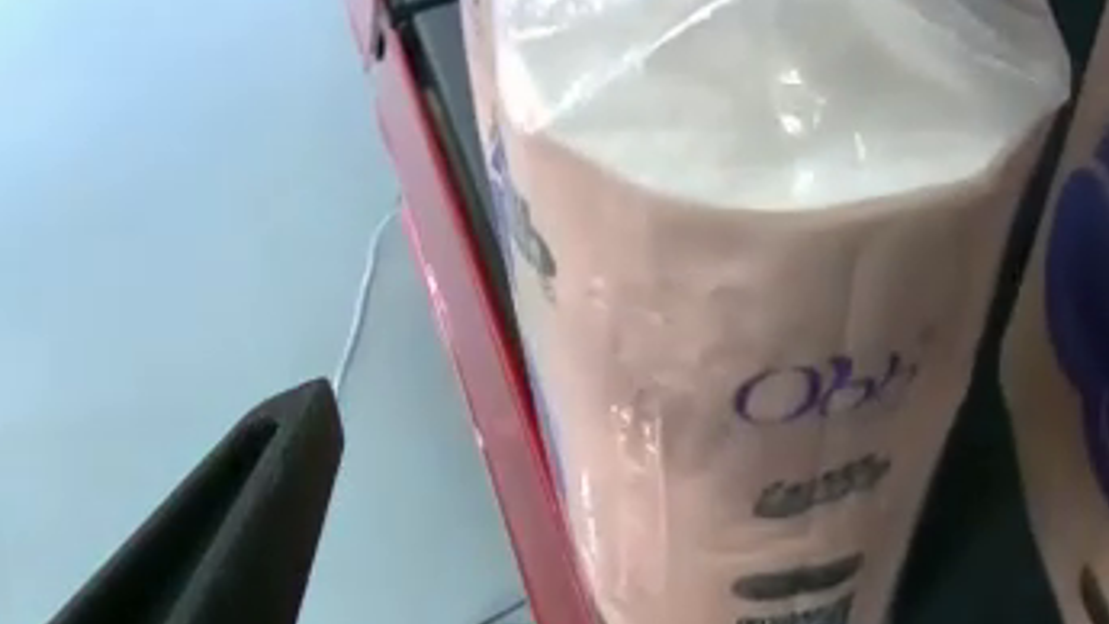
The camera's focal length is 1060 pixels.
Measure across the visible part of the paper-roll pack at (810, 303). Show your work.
Physical size ≈ 7.0 cm
Edge pixels: (519, 303), (988, 303)
Apparent size = 988 - 519 = 469 px
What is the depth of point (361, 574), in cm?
134.4
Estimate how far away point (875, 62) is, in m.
0.12
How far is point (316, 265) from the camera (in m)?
1.57
